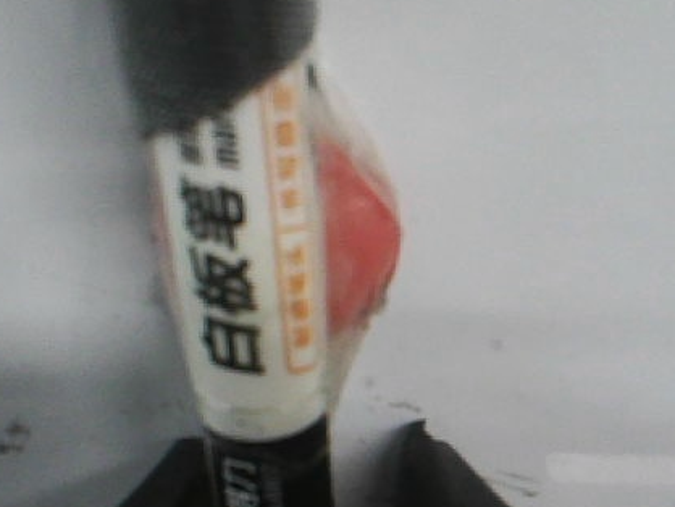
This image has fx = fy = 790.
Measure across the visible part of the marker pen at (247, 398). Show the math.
Actual size ~ 1.5 cm
Edge pixels: (197, 404), (325, 390)
Apparent size = sqrt((325 - 197)**2 + (404 - 390)**2) = 129 px
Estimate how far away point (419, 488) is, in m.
0.107
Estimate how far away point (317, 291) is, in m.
0.085
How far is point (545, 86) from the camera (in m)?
0.094
